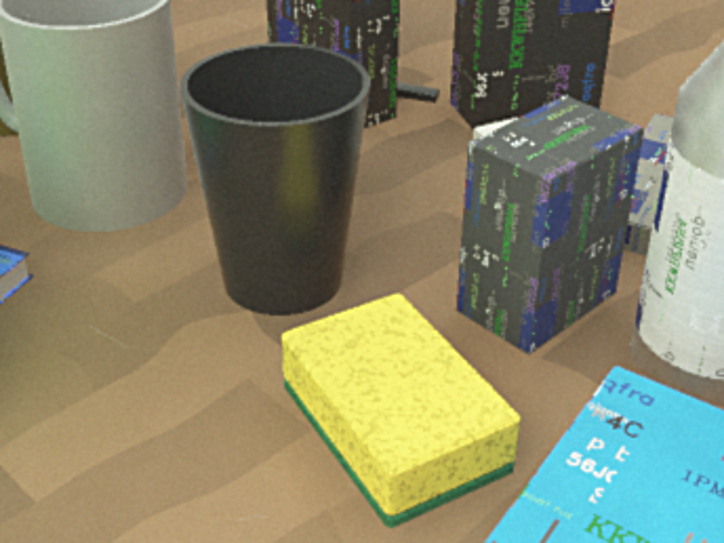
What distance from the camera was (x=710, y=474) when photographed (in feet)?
1.228

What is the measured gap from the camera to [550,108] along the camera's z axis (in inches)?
18.30

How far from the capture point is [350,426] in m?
0.391

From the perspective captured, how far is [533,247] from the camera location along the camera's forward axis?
43.6 centimetres

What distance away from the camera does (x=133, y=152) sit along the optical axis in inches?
20.69

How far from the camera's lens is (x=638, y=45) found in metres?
0.751

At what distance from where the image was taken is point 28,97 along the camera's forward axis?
0.508 m

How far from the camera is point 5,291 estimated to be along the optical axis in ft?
1.635

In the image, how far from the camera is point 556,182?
1.368 feet
